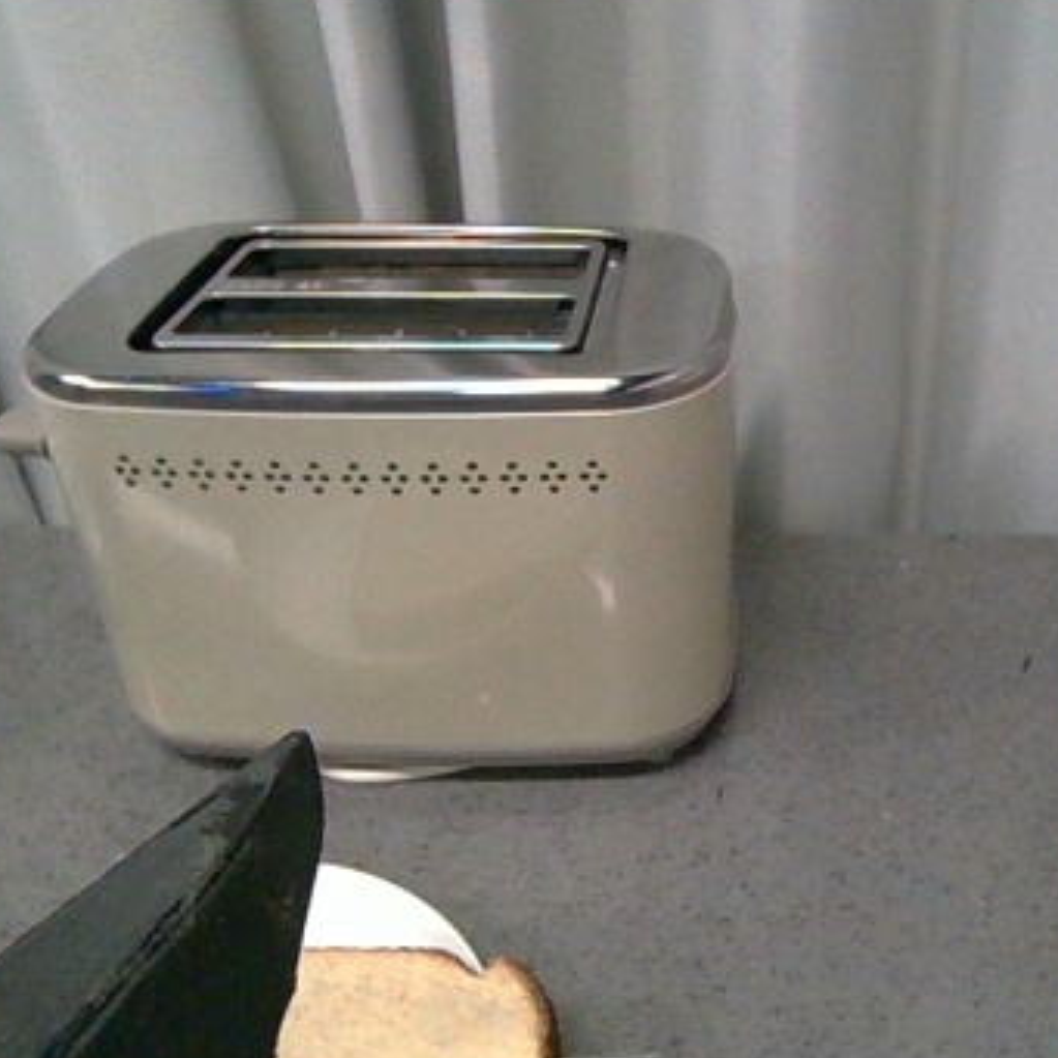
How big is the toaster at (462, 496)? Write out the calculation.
Physical size ≈ 23.4 cm
Opposite edges: (66, 496), (730, 496)
Apparent size = 730 - 66 = 664 px
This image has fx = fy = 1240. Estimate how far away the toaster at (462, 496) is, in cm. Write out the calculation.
Distance from the camera = focal length * physical size / apparent size = 1240 * 23.4 / 664 = 43.7 cm
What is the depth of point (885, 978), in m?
0.412
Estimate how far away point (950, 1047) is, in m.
0.390
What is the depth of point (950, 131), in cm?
59.2
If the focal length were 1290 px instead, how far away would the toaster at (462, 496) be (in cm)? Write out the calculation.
Distance from the camera = focal length * physical size / apparent size = 1290 * 23.4 / 664 = 45.5 cm
